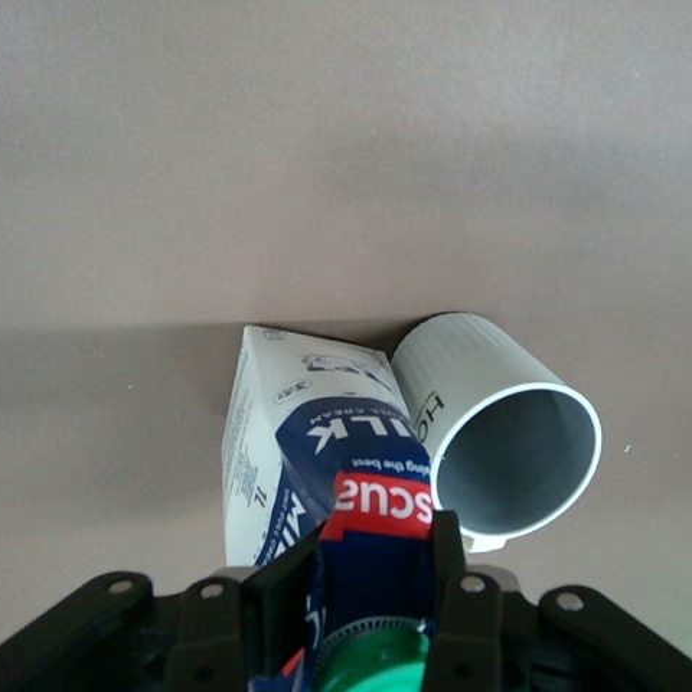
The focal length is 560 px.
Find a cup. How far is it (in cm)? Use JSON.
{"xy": [511, 438], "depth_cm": 31.1}
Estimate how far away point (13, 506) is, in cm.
29.3
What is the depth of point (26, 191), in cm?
23.8
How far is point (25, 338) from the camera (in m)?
0.26
